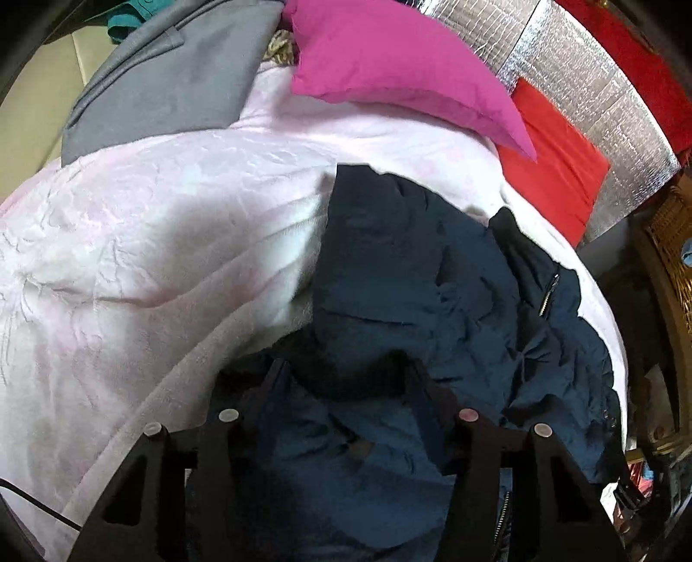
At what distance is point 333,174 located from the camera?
0.246 metres

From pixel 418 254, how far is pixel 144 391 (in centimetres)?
18.4

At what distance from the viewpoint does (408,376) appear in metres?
0.107

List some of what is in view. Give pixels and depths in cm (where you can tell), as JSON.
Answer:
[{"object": "dark navy padded jacket", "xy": [454, 302], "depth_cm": 15.1}, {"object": "wicker basket", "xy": [674, 241]}, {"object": "red cushion", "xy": [553, 156], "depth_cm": 45.7}, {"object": "pale pink bedspread", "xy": [151, 241], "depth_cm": 15.5}, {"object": "magenta pillow", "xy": [398, 69]}, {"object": "silver foil panel", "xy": [596, 87]}]

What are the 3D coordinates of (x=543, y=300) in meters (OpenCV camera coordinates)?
(0.217, 0.003, 0.233)

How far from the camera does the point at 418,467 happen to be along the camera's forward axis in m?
0.130

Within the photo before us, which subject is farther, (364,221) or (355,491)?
(364,221)

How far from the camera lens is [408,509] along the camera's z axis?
0.114m

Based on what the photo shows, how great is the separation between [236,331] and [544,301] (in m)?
0.296

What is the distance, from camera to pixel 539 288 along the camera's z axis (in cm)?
23.1

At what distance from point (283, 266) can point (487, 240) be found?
0.211 m

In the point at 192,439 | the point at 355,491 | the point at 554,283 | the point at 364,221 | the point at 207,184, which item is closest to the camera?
the point at 192,439

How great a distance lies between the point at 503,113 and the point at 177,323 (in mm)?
423

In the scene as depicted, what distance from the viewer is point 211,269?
15.7 centimetres

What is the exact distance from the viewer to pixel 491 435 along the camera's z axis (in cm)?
6.1

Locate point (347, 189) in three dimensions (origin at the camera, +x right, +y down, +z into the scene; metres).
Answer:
(0.001, -0.075, 0.176)

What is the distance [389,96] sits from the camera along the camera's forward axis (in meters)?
0.223

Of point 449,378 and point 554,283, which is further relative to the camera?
point 554,283
